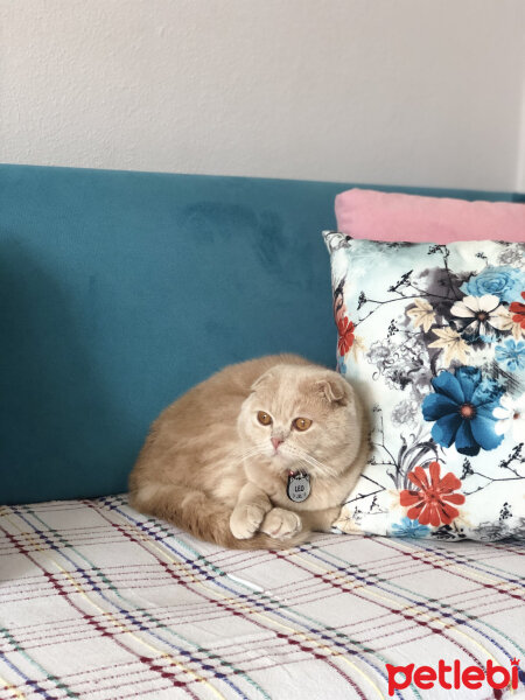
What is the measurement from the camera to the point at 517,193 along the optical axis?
2.32 metres

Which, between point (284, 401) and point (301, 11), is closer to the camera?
point (284, 401)

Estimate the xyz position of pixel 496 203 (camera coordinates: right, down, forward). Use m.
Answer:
(0.48, -0.30, 1.67)

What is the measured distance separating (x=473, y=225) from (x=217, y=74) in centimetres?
65

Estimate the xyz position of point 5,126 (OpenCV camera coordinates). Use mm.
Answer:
(-491, -426, 1545)

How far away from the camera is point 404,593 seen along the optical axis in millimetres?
1077

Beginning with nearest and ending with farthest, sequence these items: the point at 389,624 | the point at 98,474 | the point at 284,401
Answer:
1. the point at 389,624
2. the point at 284,401
3. the point at 98,474

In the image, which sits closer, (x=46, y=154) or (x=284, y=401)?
(x=284, y=401)

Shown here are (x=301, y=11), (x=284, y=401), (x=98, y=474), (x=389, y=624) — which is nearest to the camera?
(x=389, y=624)

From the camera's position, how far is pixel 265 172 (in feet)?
6.18

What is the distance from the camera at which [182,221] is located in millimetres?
1522

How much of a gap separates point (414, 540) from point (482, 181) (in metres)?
1.35

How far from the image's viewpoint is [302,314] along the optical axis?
1.63 m

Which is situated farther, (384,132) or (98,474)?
(384,132)

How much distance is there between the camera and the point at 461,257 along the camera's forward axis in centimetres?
132

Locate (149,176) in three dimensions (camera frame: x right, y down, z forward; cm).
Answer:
(-21, -33, 152)

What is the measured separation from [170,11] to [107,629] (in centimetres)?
127

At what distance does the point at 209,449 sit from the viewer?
135cm

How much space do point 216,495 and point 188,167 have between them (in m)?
0.79

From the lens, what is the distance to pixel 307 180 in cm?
185

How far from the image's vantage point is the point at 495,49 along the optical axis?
2.23m

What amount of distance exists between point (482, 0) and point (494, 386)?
1.40 meters

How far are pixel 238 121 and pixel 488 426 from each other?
37.7 inches
